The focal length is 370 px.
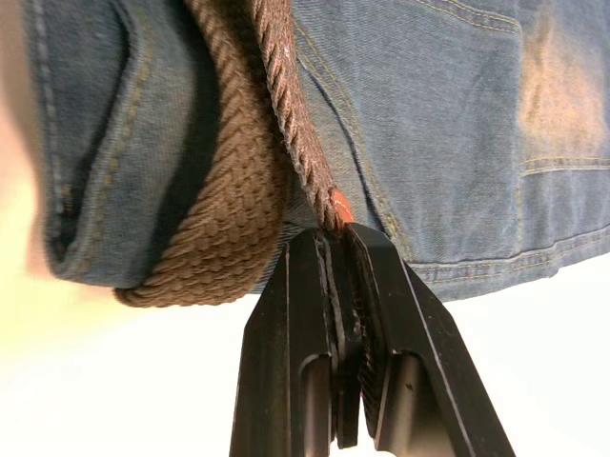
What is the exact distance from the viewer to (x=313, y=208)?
94mm

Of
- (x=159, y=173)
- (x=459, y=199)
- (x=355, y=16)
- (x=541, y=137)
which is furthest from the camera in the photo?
(x=541, y=137)

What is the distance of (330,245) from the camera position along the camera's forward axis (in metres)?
0.082

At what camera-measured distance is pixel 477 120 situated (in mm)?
230

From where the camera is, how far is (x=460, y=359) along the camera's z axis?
0.190 ft

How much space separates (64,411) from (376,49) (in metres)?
0.194

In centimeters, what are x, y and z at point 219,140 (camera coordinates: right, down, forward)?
(-2.3, -2.3, 10.0)

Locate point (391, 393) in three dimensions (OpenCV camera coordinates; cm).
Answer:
(1.4, 2.7, 6.0)

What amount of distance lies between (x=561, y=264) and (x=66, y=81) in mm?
348

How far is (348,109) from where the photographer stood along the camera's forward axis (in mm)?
168

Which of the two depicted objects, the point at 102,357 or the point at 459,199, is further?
the point at 459,199

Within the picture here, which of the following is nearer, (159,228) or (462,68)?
(159,228)

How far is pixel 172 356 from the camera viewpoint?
135mm

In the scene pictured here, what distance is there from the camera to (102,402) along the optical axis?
0.412 ft

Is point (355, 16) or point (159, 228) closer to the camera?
point (159, 228)

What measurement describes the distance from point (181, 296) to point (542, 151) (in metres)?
0.292

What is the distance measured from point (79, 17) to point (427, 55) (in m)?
0.169

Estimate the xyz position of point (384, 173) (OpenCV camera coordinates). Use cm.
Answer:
(3.9, -2.5, 18.4)

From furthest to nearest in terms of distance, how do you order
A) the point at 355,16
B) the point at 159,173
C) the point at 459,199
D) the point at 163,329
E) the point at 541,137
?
the point at 541,137 > the point at 459,199 > the point at 355,16 > the point at 163,329 > the point at 159,173

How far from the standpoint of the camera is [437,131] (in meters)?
0.208

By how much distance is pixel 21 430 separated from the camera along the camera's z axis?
11.4 centimetres

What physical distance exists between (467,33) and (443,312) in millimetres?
216

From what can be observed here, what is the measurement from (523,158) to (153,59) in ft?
0.843
